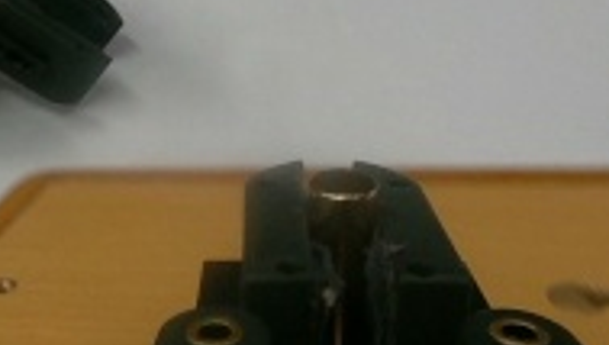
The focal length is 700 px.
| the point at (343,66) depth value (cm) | 25.7 |
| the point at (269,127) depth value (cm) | 23.3 |
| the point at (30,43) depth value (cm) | 21.8 |
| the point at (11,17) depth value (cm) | 21.4 |
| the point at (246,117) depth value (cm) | 23.7 |
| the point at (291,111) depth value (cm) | 23.9 |
